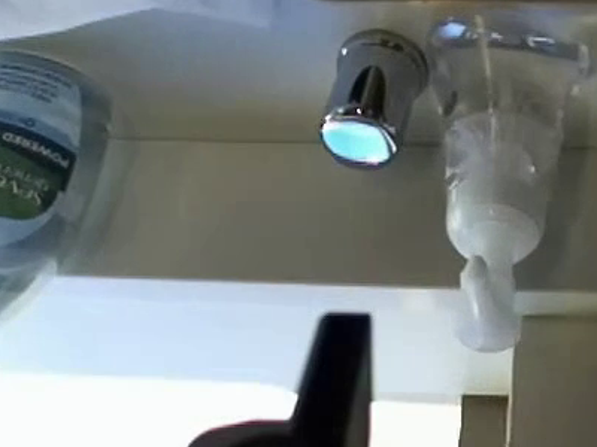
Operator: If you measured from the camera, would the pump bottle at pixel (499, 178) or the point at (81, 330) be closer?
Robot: The pump bottle at pixel (499, 178)
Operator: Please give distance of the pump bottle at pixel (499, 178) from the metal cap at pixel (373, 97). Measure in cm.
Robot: 9.4cm
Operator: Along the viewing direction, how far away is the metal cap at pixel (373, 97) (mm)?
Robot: 537mm
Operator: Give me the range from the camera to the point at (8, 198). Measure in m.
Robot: 0.552m
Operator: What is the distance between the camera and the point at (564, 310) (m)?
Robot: 0.541m
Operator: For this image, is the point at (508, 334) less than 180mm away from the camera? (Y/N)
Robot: N
